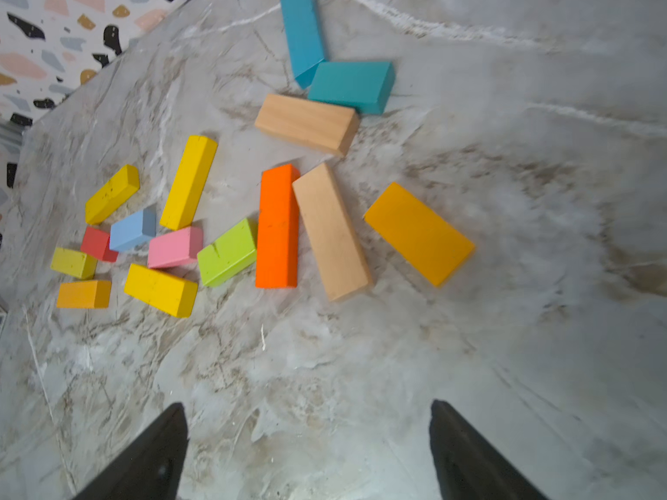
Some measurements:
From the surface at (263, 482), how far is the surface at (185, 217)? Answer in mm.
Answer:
216 millimetres
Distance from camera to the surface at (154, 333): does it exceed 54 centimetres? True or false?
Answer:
False
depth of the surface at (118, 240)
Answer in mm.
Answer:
303 millimetres
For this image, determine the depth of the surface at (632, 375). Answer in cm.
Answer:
13.9 centimetres
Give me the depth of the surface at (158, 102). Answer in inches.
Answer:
13.7 inches
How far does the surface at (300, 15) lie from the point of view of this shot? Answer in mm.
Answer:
248 millimetres
